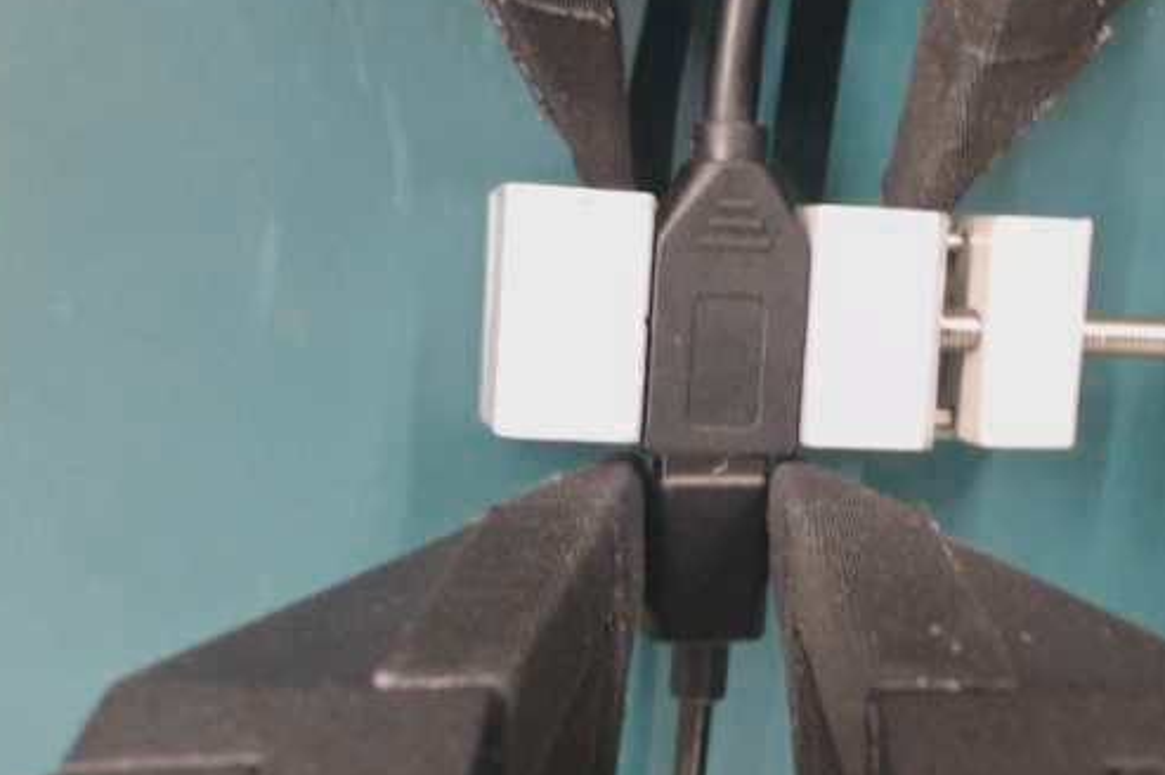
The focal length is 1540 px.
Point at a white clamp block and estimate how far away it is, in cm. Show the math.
Position in the image: (568, 249)
Edges: (557, 441), (573, 186)
Size in pixels = √((573 − 557)² + (441 − 186)²) = 256 px
True size ≈ 2.7 cm
Depth = focal length × true size / size in pixels = 1540 × 2.7 / 256 = 16.2 cm
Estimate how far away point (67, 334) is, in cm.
15.9
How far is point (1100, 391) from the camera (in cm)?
18.9
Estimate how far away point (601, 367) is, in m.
0.16
